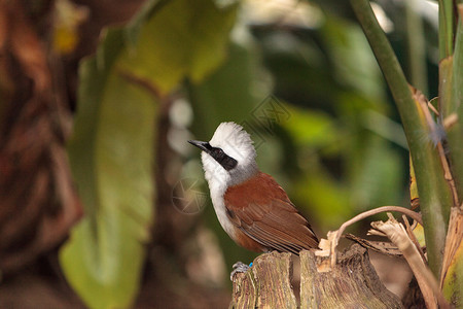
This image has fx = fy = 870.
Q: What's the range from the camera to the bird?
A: 81.0 cm
